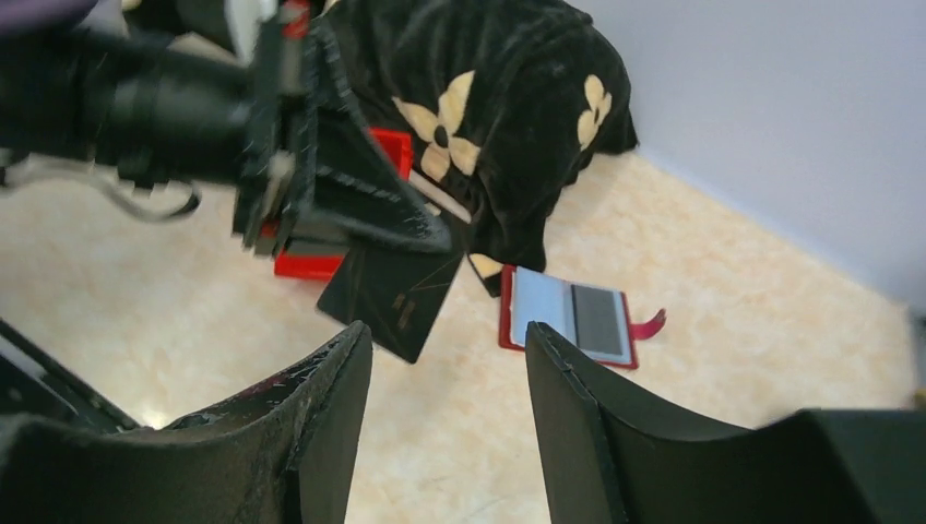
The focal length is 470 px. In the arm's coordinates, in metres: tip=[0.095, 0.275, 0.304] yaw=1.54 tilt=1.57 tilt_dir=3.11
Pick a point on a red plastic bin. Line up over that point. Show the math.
Red plastic bin: pixel (307, 268)
Spot straight below the gripper: below the picture
Error right in the picture ~ -0.093 m
Error up in the picture ~ 0.208 m
Picture right, in the arm's axes = (cos(yaw), sin(yaw)) = (cos(1.54), sin(1.54)) = (0.031, 1.000)
Picture up, in the arm's axes = (-sin(yaw), cos(yaw)) = (-1.000, 0.031)
Move = error right * picture right + error up * picture up = -0.093 * (0.031, 1.000) + 0.208 * (-1.000, 0.031) = (-0.211, -0.087) m
Goal = tip + move = (0.095, 0.275) + (-0.211, -0.087) = (-0.116, 0.188) m
Distance to move = sqrt((-0.211)**2 + (-0.087)**2) = 0.228 m
Lined up already (within 0.02 m)? 0.228 >= 0.02, so no
